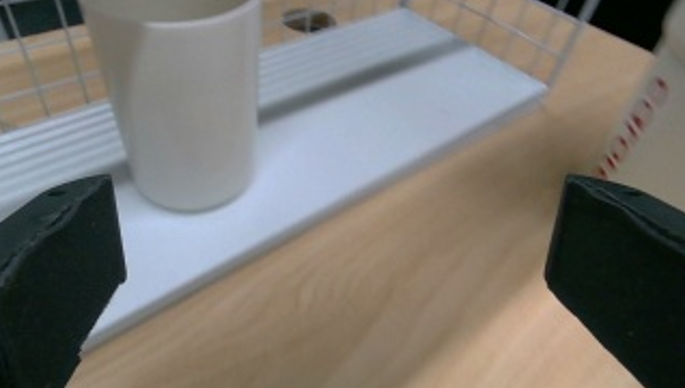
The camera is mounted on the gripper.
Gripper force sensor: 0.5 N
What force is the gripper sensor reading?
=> The gripper force sensor reads 0.5 N.
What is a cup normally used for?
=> Holding drinks
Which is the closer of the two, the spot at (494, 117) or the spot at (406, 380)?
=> the spot at (406, 380)
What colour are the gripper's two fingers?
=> The gripper's fingers are black.
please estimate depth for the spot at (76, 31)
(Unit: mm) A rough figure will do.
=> 362 millimetres
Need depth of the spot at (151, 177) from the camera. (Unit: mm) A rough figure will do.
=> 219 millimetres
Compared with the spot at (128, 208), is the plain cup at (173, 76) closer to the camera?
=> yes
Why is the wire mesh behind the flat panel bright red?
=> The wire mesh isn't red; it is white or light grey.
